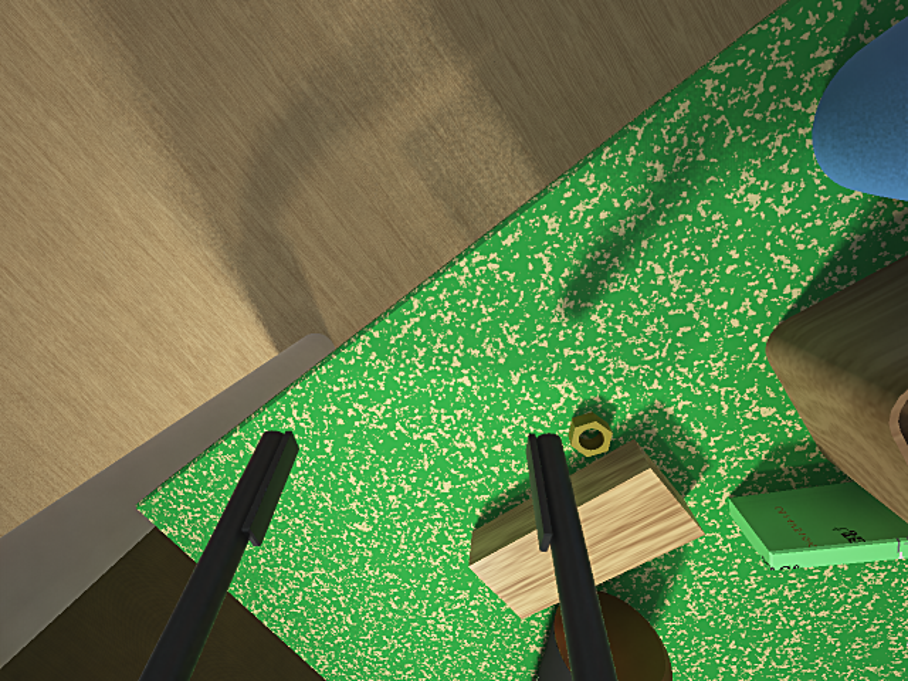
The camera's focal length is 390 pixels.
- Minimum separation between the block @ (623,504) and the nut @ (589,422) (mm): 7
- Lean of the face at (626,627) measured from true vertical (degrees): 0
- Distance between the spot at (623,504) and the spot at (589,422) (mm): 37
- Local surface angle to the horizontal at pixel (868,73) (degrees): 83
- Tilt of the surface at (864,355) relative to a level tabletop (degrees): 90
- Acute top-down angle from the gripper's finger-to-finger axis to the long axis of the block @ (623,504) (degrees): 41
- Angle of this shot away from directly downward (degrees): 21
